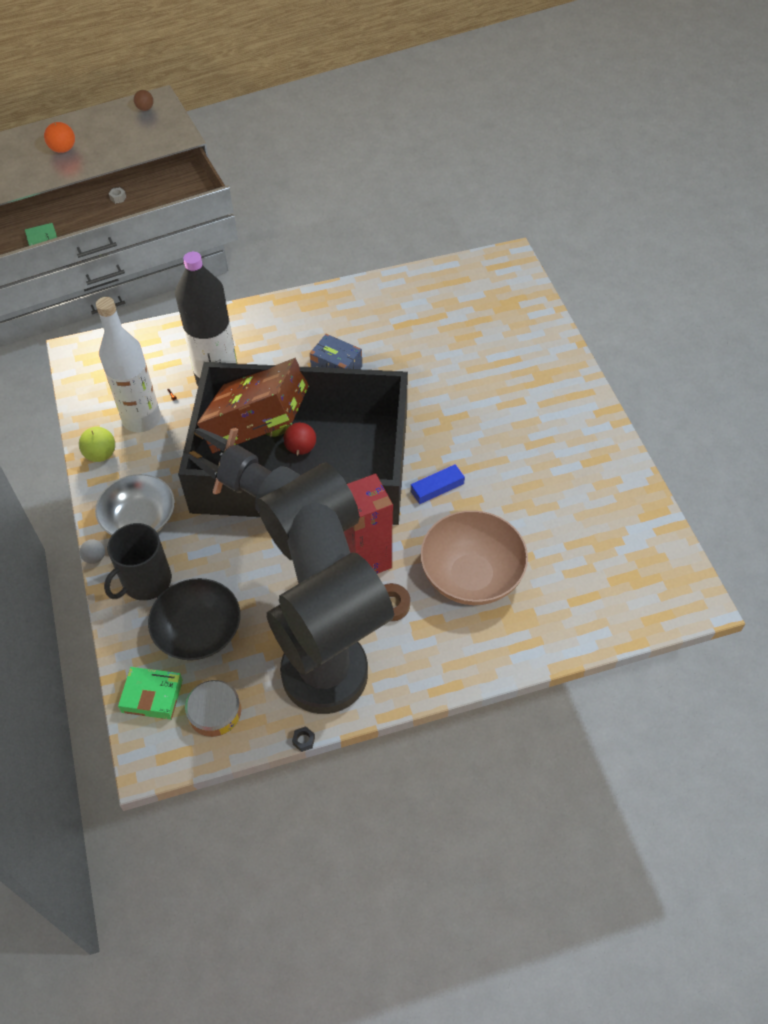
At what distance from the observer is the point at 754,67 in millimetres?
3856

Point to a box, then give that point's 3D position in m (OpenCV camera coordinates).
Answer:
[150,693], at (-0.370, 0.288, 1.610)

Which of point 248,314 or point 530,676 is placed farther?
point 248,314

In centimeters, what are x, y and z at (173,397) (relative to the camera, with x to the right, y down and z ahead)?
(-41.0, -22.3, 197.9)

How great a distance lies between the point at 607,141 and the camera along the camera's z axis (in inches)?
142.02

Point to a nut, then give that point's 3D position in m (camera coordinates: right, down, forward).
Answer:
(303,745), at (-0.125, 0.362, 1.572)

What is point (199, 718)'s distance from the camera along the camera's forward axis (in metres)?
1.579

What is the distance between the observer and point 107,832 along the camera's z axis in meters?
2.241

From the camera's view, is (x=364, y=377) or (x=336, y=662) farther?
(x=364, y=377)

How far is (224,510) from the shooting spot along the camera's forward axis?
1.821m

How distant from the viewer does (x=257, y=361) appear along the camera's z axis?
6.710 feet

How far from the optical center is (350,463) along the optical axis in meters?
1.896

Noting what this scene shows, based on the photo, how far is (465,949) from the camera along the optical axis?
210.1cm

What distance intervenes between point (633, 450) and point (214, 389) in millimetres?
801

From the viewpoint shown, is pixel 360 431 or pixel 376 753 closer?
pixel 360 431

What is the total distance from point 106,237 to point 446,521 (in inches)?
57.85

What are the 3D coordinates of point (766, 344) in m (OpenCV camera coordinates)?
(1.150, -0.504, 3.052)

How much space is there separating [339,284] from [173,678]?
3.148ft

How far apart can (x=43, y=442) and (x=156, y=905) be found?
133.6 centimetres
